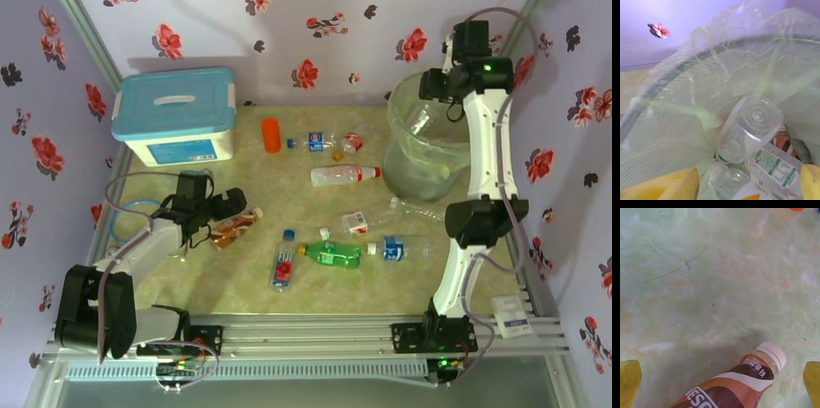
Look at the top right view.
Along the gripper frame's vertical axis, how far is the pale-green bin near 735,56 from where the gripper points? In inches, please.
1.9 inches up
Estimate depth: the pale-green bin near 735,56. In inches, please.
5.8 inches
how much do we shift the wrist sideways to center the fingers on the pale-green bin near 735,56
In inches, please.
0.4 inches to the left
